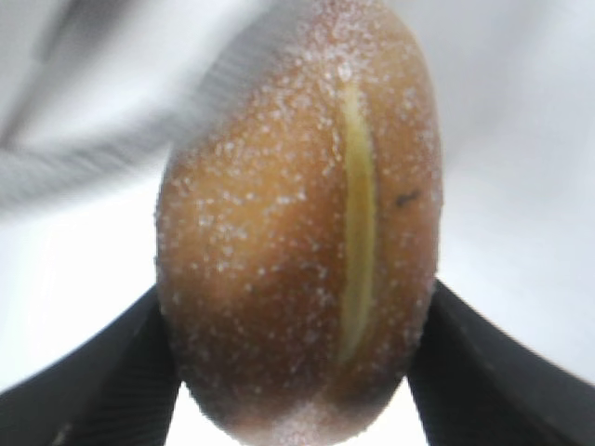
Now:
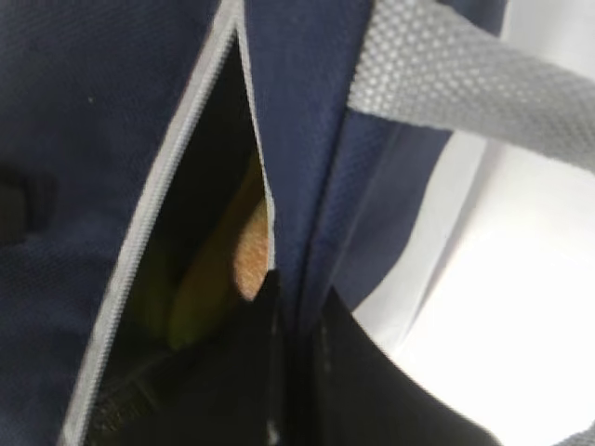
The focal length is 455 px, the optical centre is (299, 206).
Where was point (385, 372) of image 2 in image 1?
on the gripper
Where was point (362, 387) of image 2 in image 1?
on the gripper
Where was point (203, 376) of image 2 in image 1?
on the gripper
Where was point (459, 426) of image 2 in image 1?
on the gripper
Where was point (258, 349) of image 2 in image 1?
on the gripper
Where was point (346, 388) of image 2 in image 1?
on the gripper
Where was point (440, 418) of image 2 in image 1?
on the gripper
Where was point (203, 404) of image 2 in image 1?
on the gripper
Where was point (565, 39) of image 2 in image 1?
out of view
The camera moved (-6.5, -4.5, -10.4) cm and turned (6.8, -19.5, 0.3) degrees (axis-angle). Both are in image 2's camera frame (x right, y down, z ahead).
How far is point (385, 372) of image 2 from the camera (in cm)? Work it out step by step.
In image 1: it moves with the camera, so can't triangulate
Depth ≈ 7.4 cm
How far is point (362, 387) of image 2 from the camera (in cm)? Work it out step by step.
In image 1: it moves with the camera, so can't triangulate
Depth ≈ 6.9 cm
